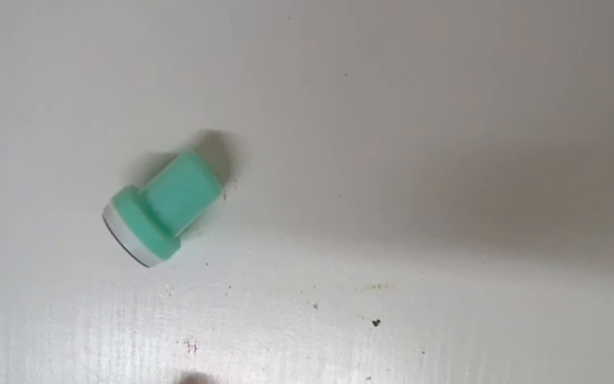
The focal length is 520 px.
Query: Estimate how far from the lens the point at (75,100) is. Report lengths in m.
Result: 0.187 m
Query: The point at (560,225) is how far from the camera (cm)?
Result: 17.8 cm
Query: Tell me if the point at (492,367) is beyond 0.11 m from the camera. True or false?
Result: True
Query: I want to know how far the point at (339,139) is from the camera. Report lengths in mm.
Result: 181 mm
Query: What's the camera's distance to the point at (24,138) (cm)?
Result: 19.0 cm
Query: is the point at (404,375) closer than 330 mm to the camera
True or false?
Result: True
